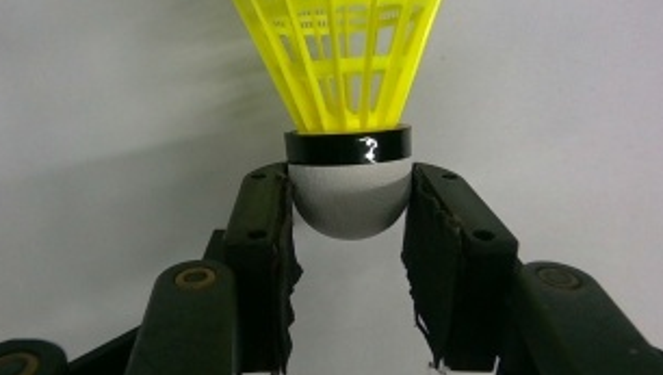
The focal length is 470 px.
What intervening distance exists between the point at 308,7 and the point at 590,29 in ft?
0.392

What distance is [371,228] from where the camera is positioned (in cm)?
9.1

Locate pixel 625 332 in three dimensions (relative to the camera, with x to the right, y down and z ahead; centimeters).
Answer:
(3.8, 1.9, 6.3)

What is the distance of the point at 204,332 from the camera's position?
0.060 metres

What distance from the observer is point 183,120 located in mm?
128

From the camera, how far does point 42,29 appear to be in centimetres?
11.9

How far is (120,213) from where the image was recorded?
0.125 metres

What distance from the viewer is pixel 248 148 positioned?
0.435ft

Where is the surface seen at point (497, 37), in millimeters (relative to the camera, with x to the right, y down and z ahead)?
(52, -47, 150)

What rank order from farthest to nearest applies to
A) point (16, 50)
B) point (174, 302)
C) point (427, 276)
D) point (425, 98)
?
point (425, 98)
point (16, 50)
point (427, 276)
point (174, 302)

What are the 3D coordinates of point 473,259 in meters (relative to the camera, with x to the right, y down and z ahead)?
(0.022, 0.011, 0.074)

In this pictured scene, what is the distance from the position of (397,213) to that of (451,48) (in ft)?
0.246

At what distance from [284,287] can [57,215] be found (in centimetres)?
7.6

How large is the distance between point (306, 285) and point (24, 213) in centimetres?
7.9

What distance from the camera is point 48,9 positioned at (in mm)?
120

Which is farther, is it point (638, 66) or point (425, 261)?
point (638, 66)

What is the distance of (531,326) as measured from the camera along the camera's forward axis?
6.7cm

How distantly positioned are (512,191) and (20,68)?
0.481 ft

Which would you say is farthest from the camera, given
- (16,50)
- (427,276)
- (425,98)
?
(425,98)

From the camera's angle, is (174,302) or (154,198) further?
(154,198)

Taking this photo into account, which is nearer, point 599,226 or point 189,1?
point 189,1

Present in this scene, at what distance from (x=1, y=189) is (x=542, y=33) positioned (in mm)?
166

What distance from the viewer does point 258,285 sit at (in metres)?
0.076
